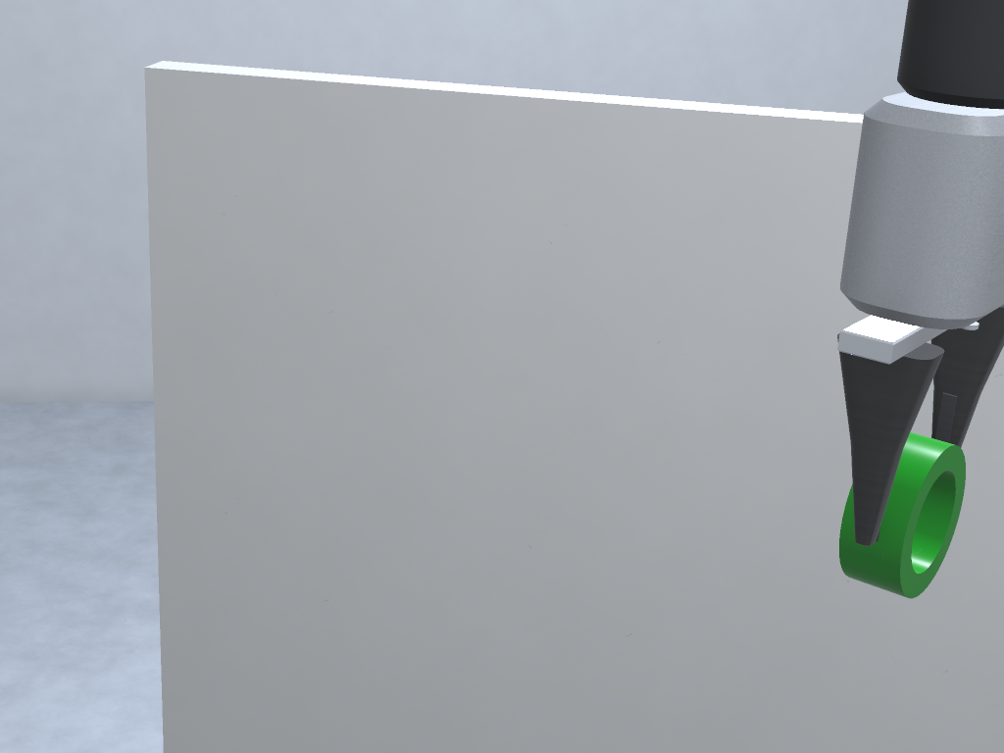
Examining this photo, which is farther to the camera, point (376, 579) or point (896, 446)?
point (376, 579)

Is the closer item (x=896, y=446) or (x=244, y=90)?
(x=896, y=446)

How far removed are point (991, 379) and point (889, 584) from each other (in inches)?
6.67

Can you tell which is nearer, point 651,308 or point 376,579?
point 651,308

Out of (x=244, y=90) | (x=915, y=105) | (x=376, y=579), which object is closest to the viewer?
(x=915, y=105)

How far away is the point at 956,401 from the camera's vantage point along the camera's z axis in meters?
0.445

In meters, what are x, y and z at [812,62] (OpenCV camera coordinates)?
(0.612, -0.620, 2.878)

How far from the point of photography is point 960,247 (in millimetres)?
374

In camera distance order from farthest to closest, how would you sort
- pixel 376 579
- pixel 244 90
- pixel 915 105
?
pixel 376 579, pixel 244 90, pixel 915 105

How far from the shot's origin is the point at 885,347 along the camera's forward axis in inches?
14.75

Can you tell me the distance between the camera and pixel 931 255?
0.376m

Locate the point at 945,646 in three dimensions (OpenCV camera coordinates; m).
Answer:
(0.184, 0.112, 0.605)

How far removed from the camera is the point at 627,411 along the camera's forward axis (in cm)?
58.9

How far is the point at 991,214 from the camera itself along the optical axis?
1.225ft

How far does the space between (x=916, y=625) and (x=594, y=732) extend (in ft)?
0.480

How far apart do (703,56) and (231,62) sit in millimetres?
904

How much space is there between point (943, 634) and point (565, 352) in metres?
0.197

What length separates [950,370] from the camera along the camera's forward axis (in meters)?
0.444

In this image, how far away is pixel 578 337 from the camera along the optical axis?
0.581m

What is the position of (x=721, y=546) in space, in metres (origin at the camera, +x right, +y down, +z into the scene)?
(0.091, 0.070, 0.603)

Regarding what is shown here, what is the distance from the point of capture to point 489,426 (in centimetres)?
59.9

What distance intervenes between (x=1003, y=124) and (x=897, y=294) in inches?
1.98

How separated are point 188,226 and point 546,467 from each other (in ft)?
0.574
